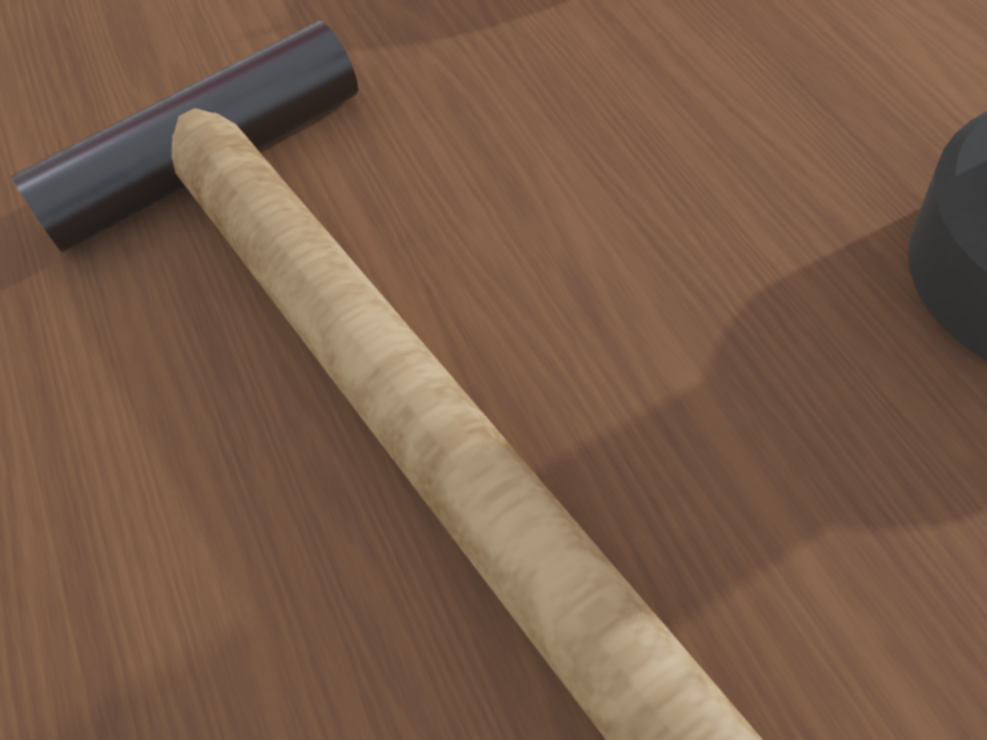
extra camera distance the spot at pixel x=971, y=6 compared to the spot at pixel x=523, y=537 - 12.1 cm
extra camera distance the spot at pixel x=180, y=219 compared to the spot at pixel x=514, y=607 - 10.2 cm
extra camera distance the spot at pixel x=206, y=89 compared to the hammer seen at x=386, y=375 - 6.8 cm
